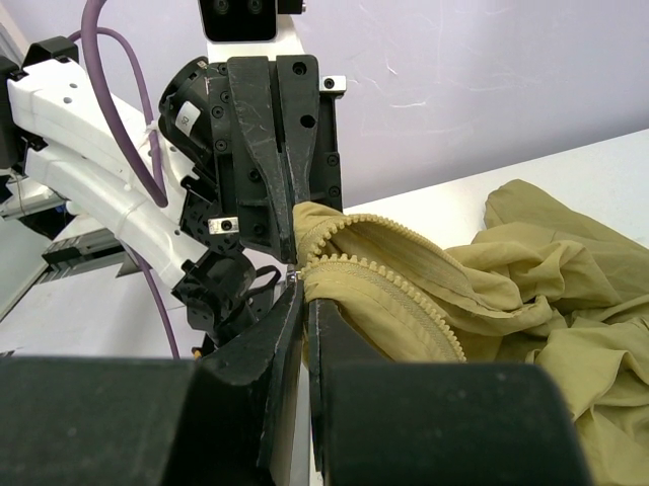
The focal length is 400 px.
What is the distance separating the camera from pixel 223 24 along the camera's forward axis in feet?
0.720

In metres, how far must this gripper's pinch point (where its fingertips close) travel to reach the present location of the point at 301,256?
0.014

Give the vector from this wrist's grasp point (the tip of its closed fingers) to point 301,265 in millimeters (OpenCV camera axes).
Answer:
(-3, -10, 2)

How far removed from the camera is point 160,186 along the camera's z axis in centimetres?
34.0

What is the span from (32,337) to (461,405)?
0.871m

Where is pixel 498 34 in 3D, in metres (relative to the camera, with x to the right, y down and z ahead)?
(0.268, -0.332, 0.608)

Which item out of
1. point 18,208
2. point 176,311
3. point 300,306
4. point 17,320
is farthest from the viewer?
point 18,208

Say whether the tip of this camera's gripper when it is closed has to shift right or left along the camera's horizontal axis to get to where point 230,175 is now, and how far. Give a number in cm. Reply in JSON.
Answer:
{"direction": "left", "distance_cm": 5.0}

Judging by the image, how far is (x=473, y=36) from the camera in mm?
609

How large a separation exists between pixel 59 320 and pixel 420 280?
77.0 cm

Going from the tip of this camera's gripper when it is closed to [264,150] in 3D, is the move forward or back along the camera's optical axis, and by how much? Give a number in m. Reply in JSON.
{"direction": "forward", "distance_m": 0.042}

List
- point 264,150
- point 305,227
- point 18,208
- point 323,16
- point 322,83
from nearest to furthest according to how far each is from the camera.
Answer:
point 305,227, point 264,150, point 322,83, point 323,16, point 18,208

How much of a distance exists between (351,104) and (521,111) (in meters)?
0.294

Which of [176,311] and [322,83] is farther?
[176,311]

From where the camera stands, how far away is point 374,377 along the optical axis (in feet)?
0.130

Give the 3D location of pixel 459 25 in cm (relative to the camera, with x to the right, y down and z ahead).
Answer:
(20.6, -34.1, 59.9)

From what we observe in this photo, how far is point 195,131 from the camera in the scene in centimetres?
29.3

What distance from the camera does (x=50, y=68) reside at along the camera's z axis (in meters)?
0.351

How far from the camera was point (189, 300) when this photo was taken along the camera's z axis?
0.435 meters

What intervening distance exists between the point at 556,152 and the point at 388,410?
2.703 ft

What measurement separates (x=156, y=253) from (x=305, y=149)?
0.285 m

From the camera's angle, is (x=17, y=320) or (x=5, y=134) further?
(x=17, y=320)

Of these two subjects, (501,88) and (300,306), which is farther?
(501,88)

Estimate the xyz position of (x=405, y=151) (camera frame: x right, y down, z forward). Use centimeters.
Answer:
(14.5, -17.6, 71.7)

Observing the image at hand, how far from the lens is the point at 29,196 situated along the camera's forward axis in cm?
120.2

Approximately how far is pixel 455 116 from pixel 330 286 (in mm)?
642

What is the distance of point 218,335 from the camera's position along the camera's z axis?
18.64 inches
